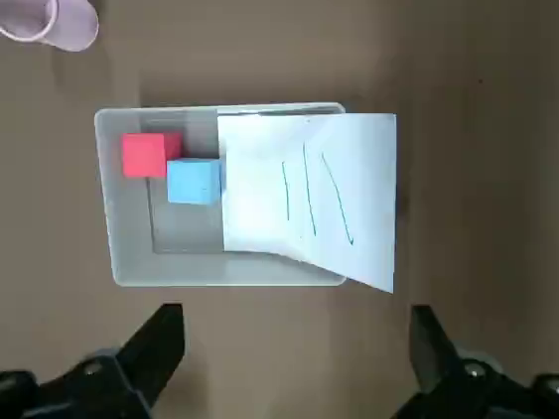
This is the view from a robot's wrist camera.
Input: After a 80 cm push forward along its pointing axis, is the end effector still shy of the paper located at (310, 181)? Answer yes or no.
Output: No
Input: how far is the paper off the gripper line vertically in the hand cam
Measure in cm.
Output: 0.6 cm up
